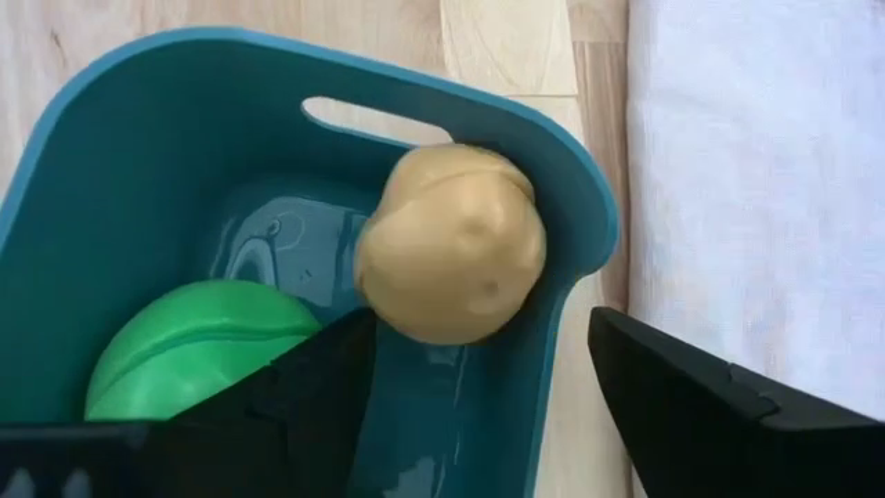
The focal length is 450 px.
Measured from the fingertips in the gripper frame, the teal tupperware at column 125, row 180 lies 7.6 cm to the left, 3.8 cm up and 0.6 cm back.
